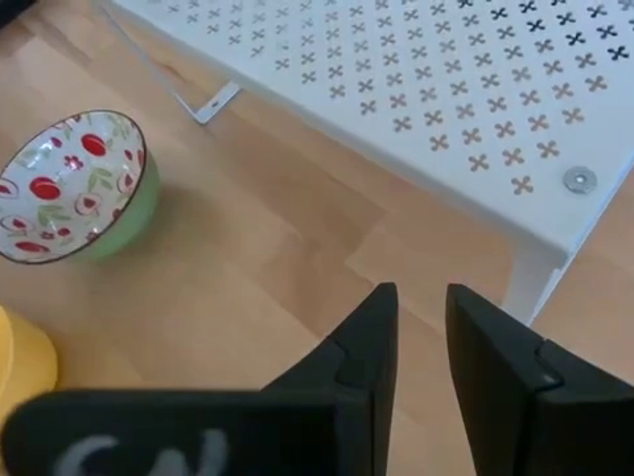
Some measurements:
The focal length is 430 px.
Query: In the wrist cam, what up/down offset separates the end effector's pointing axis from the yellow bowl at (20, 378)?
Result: down 0.118m
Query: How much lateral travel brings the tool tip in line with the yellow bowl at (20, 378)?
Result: left 0.237m
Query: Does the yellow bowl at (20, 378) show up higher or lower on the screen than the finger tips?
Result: lower
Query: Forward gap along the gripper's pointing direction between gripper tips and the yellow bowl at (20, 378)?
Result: 0.123m
